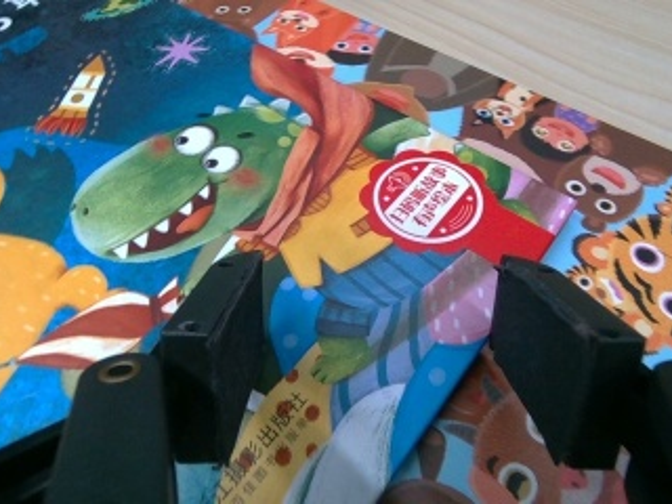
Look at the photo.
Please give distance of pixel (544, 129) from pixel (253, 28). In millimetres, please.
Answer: 123 mm
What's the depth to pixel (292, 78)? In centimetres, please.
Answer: 15.7 cm
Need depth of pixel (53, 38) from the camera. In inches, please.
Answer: 6.9 in
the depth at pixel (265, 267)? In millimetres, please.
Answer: 103 mm
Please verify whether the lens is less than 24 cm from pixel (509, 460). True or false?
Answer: True
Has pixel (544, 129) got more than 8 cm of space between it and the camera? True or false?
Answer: True
